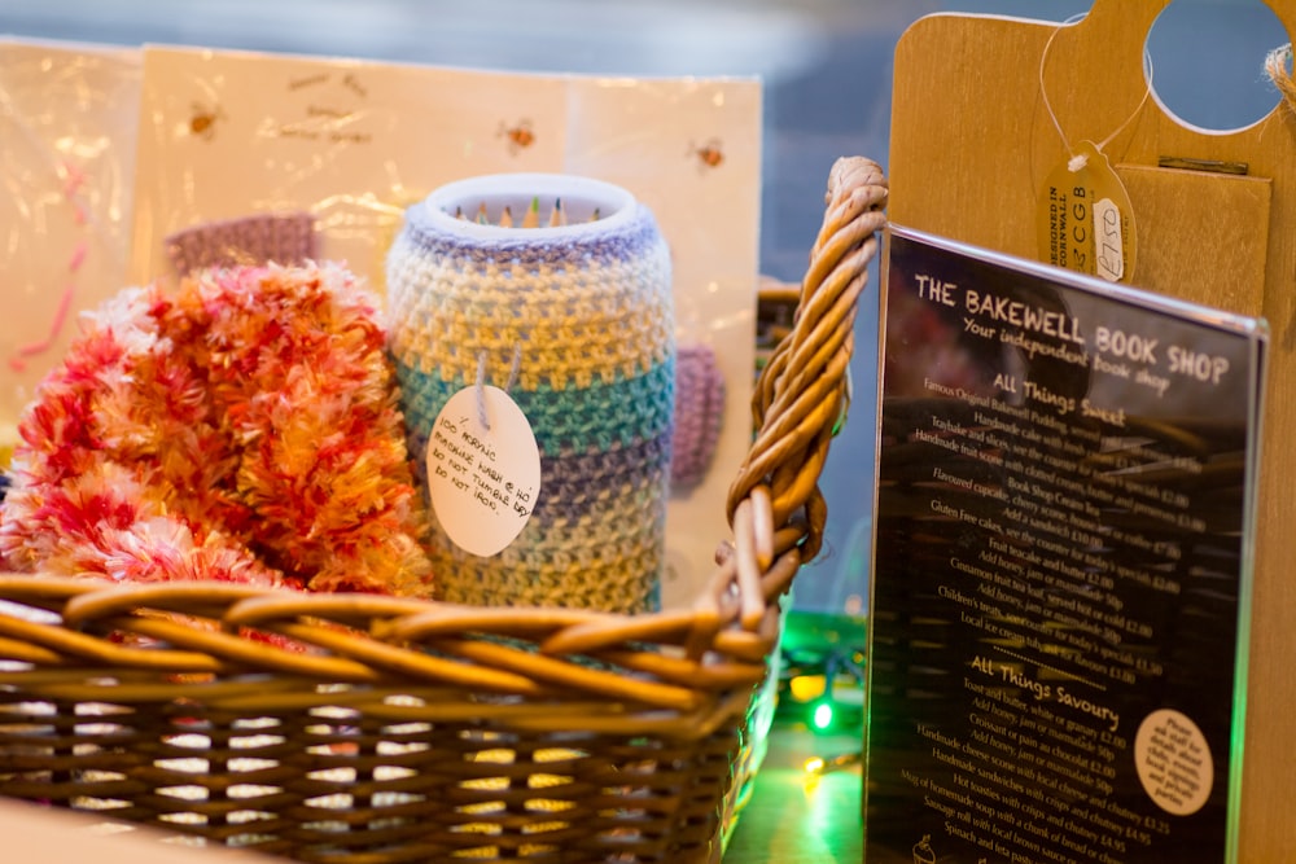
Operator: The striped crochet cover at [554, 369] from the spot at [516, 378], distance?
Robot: 1.2 cm
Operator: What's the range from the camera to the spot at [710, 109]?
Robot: 74.5 cm
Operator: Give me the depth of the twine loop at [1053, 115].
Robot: 56.3 cm
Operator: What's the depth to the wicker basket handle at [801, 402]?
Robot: 52.5 cm
